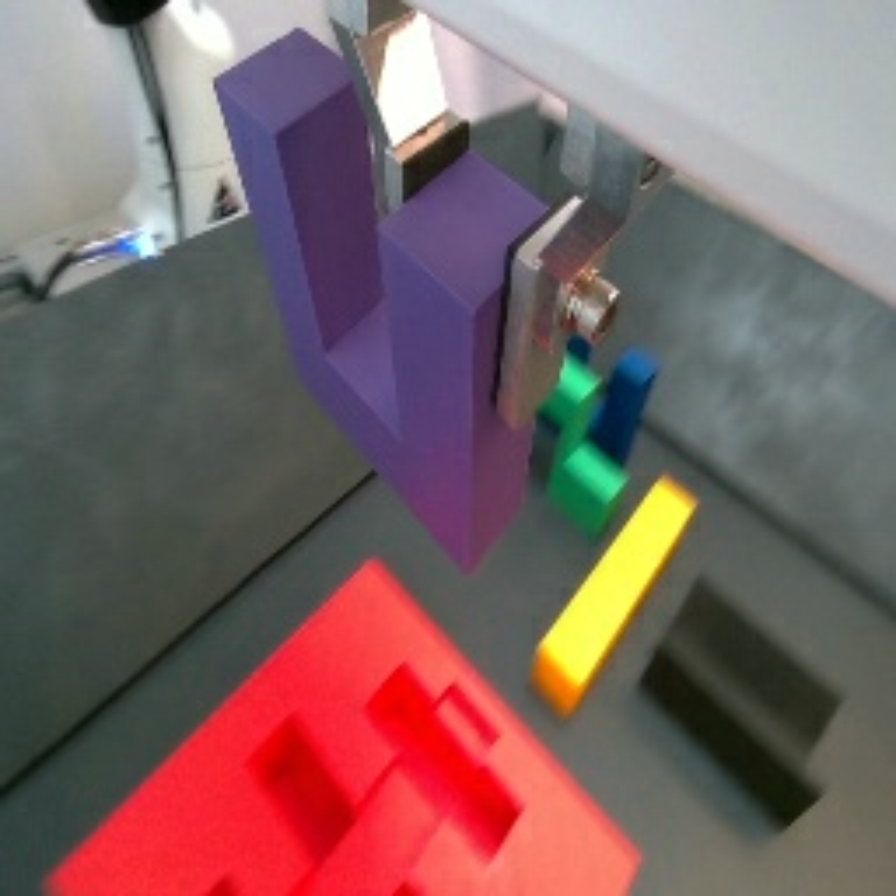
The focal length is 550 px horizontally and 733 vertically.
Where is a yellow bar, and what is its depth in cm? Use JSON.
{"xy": [572, 656], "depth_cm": 40.7}
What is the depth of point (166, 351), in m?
0.42
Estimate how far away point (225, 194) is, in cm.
56.6
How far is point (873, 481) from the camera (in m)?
0.52
